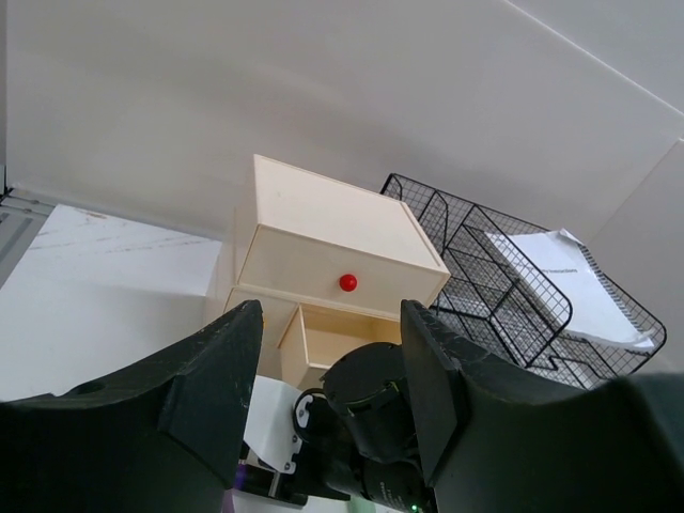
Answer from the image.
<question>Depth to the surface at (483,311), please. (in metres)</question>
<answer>about 0.969 m</answer>
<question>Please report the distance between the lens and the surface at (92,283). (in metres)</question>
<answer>about 0.562 m</answer>
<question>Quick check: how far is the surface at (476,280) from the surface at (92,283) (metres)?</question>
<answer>about 0.741 m</answer>
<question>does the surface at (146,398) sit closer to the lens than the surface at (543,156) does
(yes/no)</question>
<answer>yes</answer>
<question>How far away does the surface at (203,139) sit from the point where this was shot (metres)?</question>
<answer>about 0.683 m</answer>
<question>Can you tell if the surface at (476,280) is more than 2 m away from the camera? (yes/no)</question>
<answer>no</answer>
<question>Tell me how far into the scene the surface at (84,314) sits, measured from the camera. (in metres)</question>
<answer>about 0.518 m</answer>
